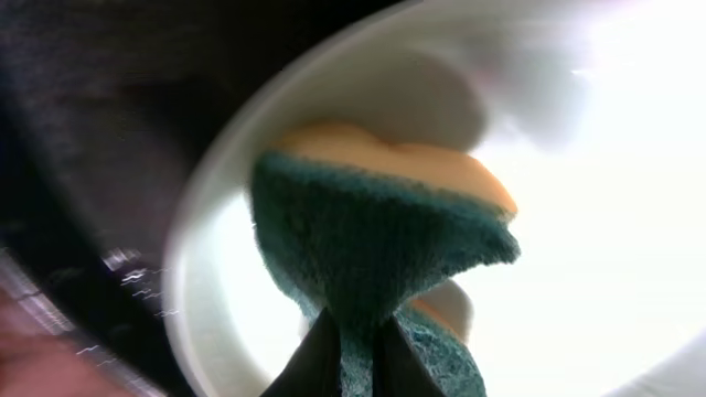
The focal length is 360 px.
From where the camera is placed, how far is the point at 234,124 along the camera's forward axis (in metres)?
0.094

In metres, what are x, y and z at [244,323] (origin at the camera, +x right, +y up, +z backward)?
(-0.039, -0.043, -0.124)

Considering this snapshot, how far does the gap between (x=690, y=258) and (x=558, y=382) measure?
71mm

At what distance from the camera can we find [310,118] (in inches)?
3.71

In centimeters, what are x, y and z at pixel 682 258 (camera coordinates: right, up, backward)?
(11.4, -2.1, -12.4)

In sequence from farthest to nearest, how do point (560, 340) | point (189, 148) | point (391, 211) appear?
point (560, 340) > point (189, 148) > point (391, 211)

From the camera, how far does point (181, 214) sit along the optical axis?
0.105 meters

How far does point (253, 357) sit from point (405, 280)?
0.264ft

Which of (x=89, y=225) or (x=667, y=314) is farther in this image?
(x=667, y=314)

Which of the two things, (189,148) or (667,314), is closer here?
(189,148)

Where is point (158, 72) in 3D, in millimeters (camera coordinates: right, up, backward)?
(-49, 32, -89)

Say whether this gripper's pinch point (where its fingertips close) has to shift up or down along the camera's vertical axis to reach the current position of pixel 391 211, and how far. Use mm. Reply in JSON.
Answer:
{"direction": "up", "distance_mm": 31}

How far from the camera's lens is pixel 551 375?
15.0cm

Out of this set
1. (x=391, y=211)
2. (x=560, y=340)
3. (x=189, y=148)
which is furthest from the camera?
(x=560, y=340)

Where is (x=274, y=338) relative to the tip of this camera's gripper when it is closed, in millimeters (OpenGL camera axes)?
(-28, -16, -34)

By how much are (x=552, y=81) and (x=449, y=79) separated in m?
0.026

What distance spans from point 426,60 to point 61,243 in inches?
4.73

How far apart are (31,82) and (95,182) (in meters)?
0.028

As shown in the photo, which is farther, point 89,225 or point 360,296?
point 89,225

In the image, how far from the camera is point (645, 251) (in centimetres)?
12.2

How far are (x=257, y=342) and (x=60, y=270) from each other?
0.068 m

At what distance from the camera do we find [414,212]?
7.8 cm

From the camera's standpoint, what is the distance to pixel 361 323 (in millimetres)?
79

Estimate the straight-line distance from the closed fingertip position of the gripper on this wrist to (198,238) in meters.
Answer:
0.053

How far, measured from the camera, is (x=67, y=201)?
10.3 cm

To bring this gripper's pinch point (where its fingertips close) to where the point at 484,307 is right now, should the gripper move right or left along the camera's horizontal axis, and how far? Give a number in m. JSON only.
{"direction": "right", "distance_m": 0.046}

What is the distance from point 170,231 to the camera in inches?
4.22
